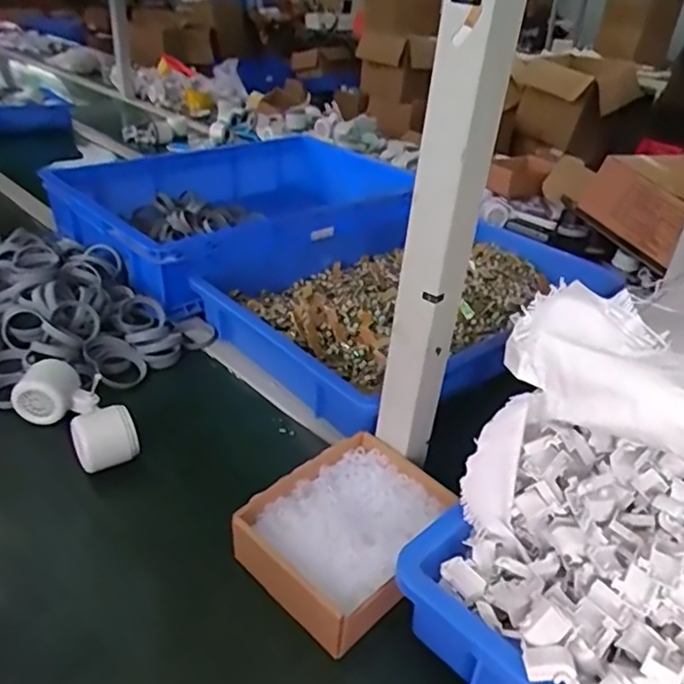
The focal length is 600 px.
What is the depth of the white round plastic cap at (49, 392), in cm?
65.9
